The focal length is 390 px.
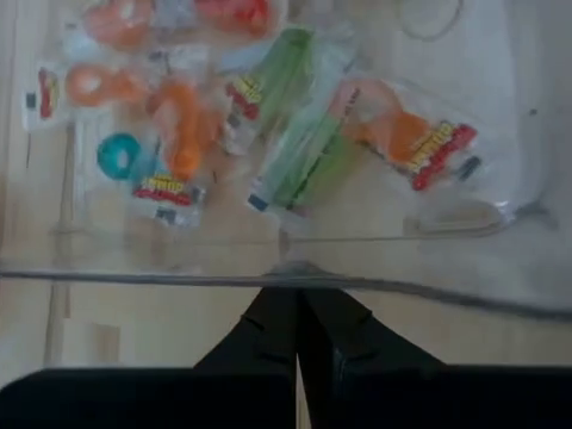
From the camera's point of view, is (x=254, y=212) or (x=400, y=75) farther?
(x=254, y=212)

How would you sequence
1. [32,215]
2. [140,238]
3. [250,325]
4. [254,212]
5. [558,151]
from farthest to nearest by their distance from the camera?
[32,215], [140,238], [254,212], [558,151], [250,325]

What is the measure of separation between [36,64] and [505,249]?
0.288 metres

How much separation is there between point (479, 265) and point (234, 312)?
105mm

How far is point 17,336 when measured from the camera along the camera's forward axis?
239 mm

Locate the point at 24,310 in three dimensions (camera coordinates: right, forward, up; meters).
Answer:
(-0.172, 0.237, -0.063)

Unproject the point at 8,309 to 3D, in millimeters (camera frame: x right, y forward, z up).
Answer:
(-187, 243, -64)

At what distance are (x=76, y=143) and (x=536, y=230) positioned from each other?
0.774ft

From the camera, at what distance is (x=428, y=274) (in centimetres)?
15.2

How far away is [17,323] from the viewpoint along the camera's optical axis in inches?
9.41

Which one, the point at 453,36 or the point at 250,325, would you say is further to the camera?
the point at 453,36

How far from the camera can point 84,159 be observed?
22.3 cm

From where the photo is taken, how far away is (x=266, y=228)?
177 mm

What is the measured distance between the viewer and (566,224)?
13.8 cm

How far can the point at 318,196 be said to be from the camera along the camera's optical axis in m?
0.169

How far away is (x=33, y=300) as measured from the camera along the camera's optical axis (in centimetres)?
23.4

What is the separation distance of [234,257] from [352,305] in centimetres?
10.9

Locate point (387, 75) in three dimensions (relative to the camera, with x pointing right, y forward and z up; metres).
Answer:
(0.041, 0.161, 0.057)

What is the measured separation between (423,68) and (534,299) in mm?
94

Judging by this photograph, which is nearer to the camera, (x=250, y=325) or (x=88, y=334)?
(x=250, y=325)

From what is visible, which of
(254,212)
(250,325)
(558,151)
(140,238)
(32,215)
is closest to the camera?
(250,325)

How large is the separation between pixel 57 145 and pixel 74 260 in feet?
0.242

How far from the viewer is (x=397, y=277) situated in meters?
0.156
